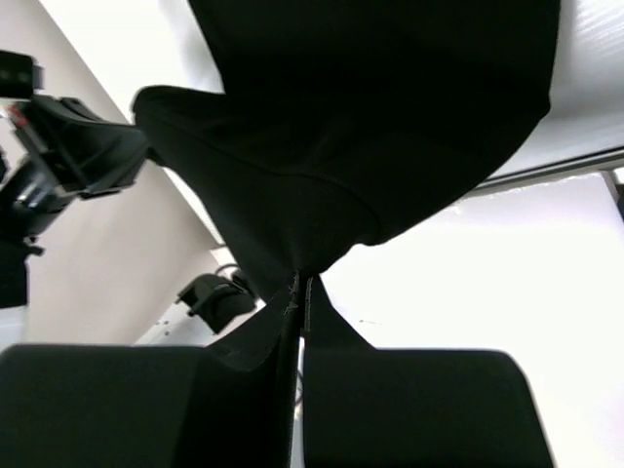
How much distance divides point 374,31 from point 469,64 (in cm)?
6.4

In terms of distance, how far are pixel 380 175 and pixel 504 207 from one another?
111mm

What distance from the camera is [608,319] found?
9.82 inches

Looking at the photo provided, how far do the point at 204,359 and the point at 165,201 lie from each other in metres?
0.88

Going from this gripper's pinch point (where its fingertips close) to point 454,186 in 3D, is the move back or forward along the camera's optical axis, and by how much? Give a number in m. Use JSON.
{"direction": "forward", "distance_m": 0.047}

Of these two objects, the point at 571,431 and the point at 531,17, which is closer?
the point at 531,17

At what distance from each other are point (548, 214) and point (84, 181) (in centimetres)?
37.6

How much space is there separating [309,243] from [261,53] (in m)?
0.22

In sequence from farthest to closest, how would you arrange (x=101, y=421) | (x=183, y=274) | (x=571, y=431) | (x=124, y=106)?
(x=183, y=274), (x=124, y=106), (x=571, y=431), (x=101, y=421)

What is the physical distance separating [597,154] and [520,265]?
10.0cm

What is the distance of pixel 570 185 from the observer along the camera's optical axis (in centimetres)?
21.4

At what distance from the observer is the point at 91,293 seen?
765 mm

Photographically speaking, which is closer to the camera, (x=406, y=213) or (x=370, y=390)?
(x=370, y=390)

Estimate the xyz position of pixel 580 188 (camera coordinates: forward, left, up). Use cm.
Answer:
(21.1, -14.5, 2.4)

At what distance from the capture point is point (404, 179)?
19.3 cm

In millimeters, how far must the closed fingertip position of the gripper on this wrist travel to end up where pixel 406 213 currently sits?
66

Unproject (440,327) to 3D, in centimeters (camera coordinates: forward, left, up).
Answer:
(39.7, -12.4, -10.0)

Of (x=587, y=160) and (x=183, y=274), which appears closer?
(x=587, y=160)

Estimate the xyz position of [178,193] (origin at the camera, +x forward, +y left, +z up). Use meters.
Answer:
(0.861, 0.320, 0.085)

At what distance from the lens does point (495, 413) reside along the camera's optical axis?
3.0 centimetres

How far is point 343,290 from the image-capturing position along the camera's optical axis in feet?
1.65

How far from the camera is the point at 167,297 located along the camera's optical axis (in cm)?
83.5

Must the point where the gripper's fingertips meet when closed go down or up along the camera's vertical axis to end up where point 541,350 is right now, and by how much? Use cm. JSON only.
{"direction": "down", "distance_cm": 7.9}

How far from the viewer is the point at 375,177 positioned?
0.623 feet

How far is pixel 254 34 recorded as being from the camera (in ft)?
1.02

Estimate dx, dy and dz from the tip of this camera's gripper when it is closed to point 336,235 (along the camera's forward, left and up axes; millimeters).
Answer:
(15, -13, 17)

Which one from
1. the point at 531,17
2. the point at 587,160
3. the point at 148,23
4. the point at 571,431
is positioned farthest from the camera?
the point at 148,23
